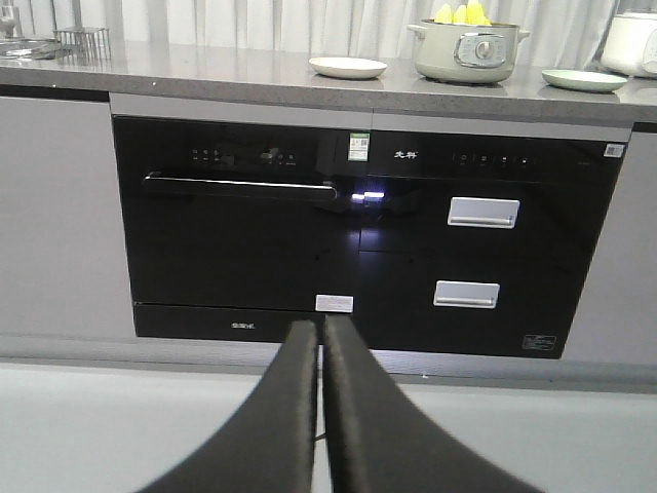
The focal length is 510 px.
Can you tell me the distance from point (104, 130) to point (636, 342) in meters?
1.465

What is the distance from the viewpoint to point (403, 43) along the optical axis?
5.440 feet

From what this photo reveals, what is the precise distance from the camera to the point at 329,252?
1.282 meters

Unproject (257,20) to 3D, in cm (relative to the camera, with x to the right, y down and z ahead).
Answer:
(-19.3, -66.1, 163.7)

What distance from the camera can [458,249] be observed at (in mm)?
1278

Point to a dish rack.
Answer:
(83, 39)

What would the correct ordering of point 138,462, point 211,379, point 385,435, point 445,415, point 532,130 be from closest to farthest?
point 385,435, point 532,130, point 138,462, point 445,415, point 211,379

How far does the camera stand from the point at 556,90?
1222 mm

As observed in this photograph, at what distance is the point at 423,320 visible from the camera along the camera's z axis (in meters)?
1.373

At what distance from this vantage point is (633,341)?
1.394m

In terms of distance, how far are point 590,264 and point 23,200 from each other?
1.397 m

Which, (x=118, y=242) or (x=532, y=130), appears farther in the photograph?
(x=118, y=242)

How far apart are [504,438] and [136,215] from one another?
1.066m

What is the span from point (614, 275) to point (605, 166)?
30.3 centimetres

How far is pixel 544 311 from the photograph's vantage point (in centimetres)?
135.6

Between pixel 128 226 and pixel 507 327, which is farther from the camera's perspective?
pixel 507 327

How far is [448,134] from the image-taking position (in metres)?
1.151

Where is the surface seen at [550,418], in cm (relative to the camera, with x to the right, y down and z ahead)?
(61.6, 50.7, 136.2)
